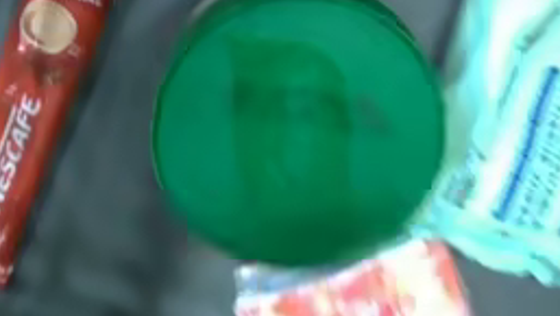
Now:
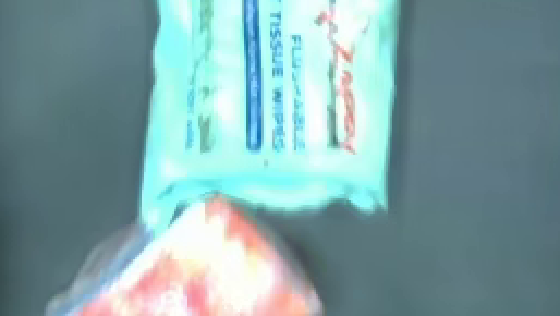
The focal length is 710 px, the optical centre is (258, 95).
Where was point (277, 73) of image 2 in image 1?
[542, 159]
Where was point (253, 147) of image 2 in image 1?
[497, 215]
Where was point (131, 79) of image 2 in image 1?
hidden
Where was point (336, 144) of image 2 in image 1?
out of view
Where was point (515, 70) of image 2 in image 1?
out of view
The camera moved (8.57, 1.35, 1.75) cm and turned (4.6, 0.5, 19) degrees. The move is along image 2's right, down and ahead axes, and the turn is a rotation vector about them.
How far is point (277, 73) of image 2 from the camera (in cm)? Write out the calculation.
Same point in image 1: (542, 159)
Lens distortion: small
With the camera's turn undone = (542, 159) rotated by (-4.6, -0.5, -19) degrees = (551, 120)
Shift in x = 551 - 277 = 274 px
Pixels from centre = 551 - 258 = 293 px
Depth = (focal length × move right - pixels from centre × move ahead) / shift = (710 × 8.57 - 293 × 1.75) / 274 = (6084.7 - 512.75) / 274 = 5571.95 / 274 = 20.3 cm
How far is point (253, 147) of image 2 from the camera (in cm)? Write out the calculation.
Same point in image 1: (497, 215)
Lens distortion: small
With the camera's turn undone = (497, 215) rotated by (-4.6, -0.5, -19) degrees = (529, 188)
Shift in x = 529 - 253 = 276 px
Pixels from centre = 529 - 258 = 271 px
Depth = (focal length × move right - pixels from centre × move ahead) / shift = (710 × 8.57 - 271 × 1.75) / 276 = (6084.7 - 474.25) / 276 = 5610.45 / 276 = 20.3 cm
